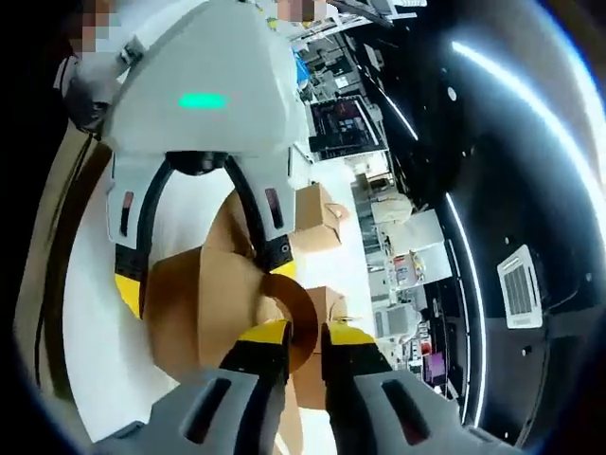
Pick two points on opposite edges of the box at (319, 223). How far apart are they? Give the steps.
Physical span ≈ 13.1 cm
Endpoints: (315, 251), (325, 188)
Span in pixels = √((325 - 315)² + (251 - 188)²) = 64 px
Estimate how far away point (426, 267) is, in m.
3.447
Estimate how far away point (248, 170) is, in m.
0.107
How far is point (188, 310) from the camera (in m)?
0.098
